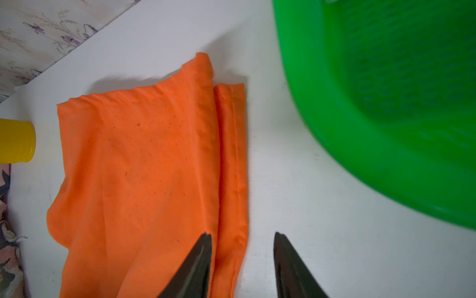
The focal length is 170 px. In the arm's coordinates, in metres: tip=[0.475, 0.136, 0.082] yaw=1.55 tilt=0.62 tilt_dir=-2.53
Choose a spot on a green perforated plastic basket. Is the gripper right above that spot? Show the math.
Green perforated plastic basket: pixel (379, 61)
Spot straight below the gripper: (268, 205)
Offset right in the image ≈ 0.087 m
Offset up in the image ≈ 0.116 m
Image right, in the arm's axes = (cos(yaw), sin(yaw)) = (cos(1.55), sin(1.55)) = (0.021, 1.000)
Image up, in the arm's axes = (-sin(yaw), cos(yaw)) = (-1.000, 0.021)
Move = offset right · image right + offset up · image up = 0.087 · (0.021, 1.000) + 0.116 · (-1.000, 0.021) = (-0.114, 0.089) m
Target = tip + move = (0.475, 0.136) + (-0.114, 0.089) = (0.361, 0.225) m
Length of the move = √((-0.114)² + 0.089²) = 0.145 m
Lined up (within 0.02 m)? 0.145 ≥ 0.02, so no
